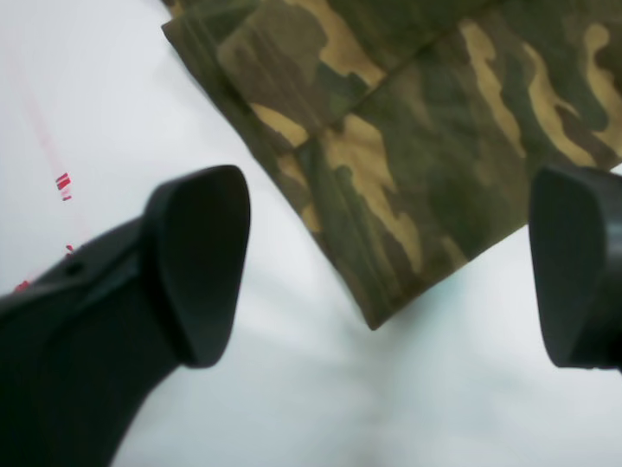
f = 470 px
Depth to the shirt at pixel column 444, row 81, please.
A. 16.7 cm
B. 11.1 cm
A
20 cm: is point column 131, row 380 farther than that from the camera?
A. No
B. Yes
A
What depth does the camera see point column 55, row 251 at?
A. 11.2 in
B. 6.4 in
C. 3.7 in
A
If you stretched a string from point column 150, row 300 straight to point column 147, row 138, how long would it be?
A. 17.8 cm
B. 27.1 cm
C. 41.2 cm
A
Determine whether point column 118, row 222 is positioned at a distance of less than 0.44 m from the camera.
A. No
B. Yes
B
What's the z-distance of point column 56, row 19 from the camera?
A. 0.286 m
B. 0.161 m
A
